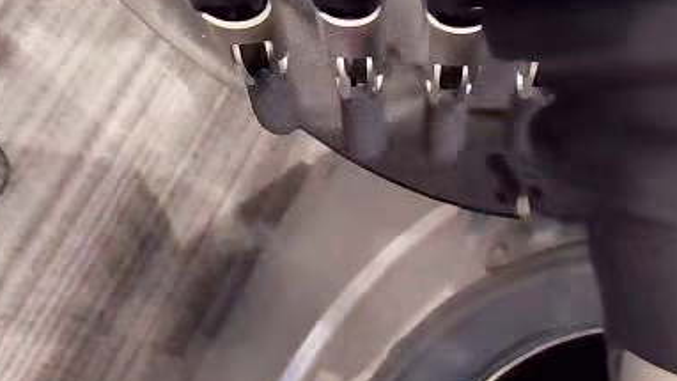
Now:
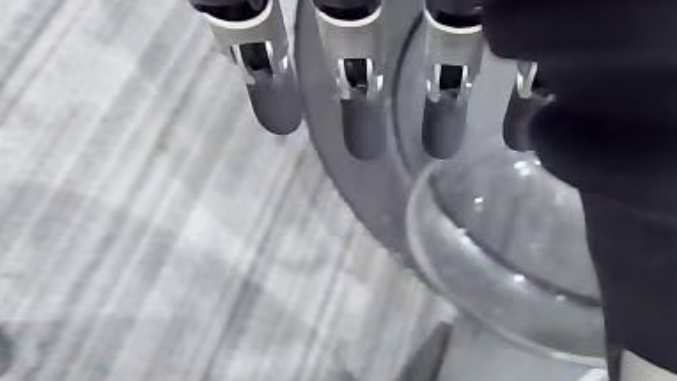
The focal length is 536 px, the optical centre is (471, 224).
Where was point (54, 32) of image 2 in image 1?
out of view
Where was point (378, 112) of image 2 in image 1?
moved
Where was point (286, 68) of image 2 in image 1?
on the gripper
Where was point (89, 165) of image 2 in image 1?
out of view
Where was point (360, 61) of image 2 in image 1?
on the gripper
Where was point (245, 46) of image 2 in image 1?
on the gripper
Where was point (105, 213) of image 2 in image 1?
out of view
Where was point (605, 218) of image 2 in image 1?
on the gripper
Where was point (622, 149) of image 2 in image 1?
on the gripper
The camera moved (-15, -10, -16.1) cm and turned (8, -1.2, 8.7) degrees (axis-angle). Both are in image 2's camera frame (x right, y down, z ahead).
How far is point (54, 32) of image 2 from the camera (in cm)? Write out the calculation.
Match in image 1: out of view, so can't triangulate
Depth by eye ≈ 57.1 cm
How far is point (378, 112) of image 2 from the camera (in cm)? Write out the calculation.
Match in image 1: it moved, so can't triangulate
Depth by eye ≈ 18.7 cm
